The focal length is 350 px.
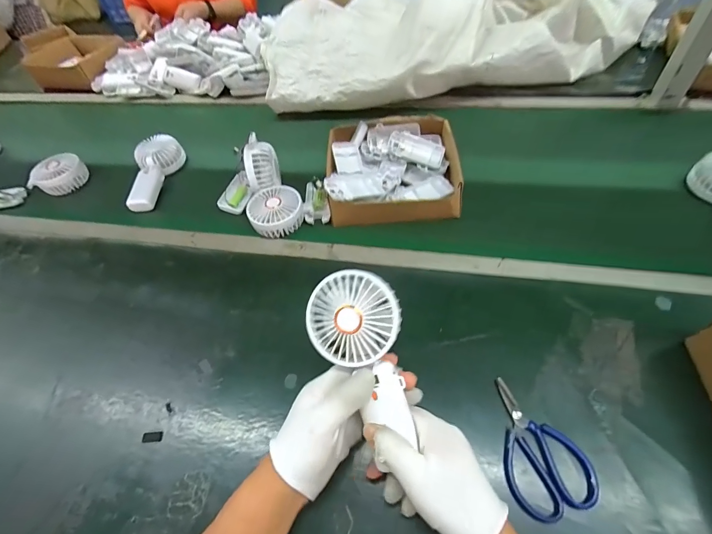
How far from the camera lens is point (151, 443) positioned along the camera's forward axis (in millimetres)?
400

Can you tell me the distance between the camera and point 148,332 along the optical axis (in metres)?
0.479

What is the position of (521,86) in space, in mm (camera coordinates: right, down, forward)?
(340, -371, 716)

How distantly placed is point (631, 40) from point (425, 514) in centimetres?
98.7

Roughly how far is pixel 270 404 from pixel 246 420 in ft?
0.104

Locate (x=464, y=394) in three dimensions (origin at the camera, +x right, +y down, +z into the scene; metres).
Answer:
(0.124, 0.145, 0.396)

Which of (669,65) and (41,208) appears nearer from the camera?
(669,65)

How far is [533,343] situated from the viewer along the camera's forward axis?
1.341ft

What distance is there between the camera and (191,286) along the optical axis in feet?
1.659

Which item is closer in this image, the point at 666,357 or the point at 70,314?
the point at 666,357

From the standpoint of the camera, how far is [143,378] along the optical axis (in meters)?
0.446

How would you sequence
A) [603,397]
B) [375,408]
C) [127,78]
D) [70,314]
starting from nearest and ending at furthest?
1. [375,408]
2. [603,397]
3. [70,314]
4. [127,78]

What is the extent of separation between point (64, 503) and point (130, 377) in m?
0.137

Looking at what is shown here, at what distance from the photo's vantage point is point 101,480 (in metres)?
0.382

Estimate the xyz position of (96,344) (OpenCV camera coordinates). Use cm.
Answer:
(-35.7, 10.8, 48.1)

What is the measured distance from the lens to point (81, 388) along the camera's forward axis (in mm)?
452

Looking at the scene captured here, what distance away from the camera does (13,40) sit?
1.267 m

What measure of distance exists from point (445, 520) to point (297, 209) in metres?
0.429

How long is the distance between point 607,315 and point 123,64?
1.222 m

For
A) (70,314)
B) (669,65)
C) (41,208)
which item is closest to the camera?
(70,314)

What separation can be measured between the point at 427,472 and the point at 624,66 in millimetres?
940

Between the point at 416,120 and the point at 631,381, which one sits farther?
the point at 416,120

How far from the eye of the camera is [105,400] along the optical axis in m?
0.431
